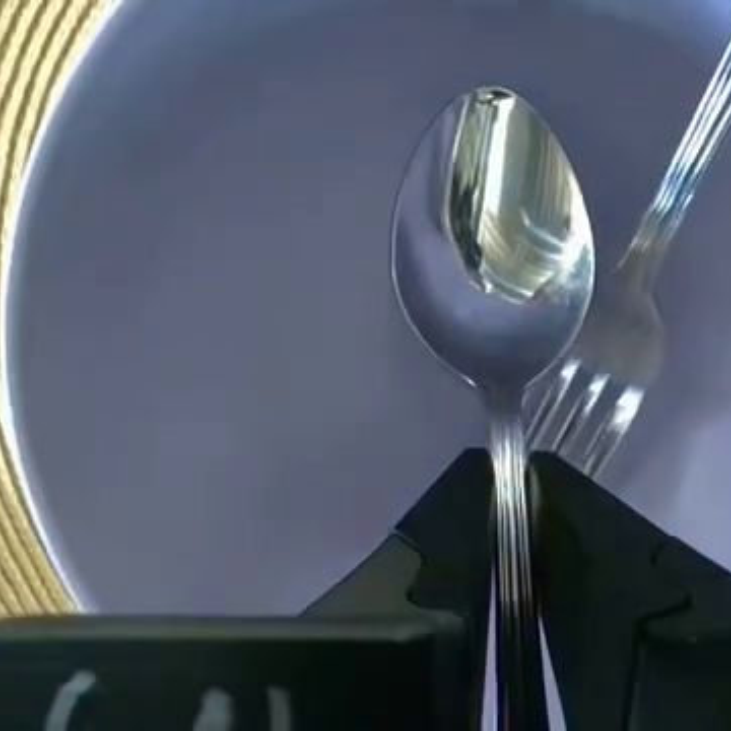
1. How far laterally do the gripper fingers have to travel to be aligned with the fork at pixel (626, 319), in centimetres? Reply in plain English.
For the fingers to line up with the fork at pixel (626, 319), the hand should shift 2.9 cm to the right.
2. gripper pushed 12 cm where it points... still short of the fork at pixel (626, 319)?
No
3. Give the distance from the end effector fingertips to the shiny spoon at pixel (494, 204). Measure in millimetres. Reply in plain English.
From the fingertips, the distance to the shiny spoon at pixel (494, 204) comes to 51 mm.
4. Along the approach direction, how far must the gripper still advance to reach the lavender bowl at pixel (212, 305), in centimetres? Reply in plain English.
The along-axis distance from the fingertips to the lavender bowl at pixel (212, 305) works out to 3.9 cm.
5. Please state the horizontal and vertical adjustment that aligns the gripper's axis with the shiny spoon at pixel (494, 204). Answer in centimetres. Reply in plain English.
To line the gripper up with the shiny spoon at pixel (494, 204) in its own frame, it should move 0.3 cm to the left and 4.3 cm up.
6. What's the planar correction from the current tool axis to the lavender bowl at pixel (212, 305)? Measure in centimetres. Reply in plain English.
The sideways and vertical offset from the gripper's axis to the lavender bowl at pixel (212, 305) is 6.2 cm to the left and 2.1 cm up.
